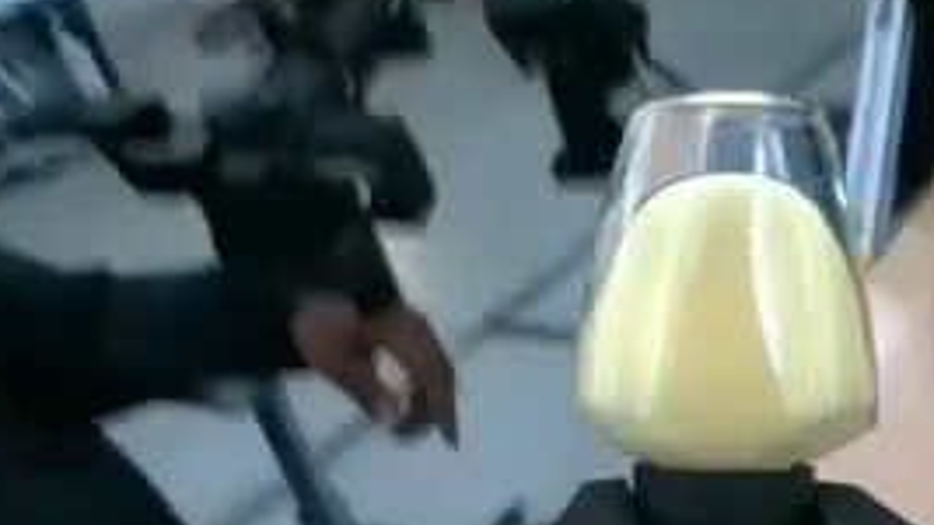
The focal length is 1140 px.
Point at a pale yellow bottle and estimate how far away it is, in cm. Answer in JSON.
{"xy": [722, 337], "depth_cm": 9.4}
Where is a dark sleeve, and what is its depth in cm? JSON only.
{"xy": [99, 341], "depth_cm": 75.0}
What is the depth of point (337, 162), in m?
0.539
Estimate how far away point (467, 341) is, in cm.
271.8
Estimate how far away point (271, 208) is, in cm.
55.9
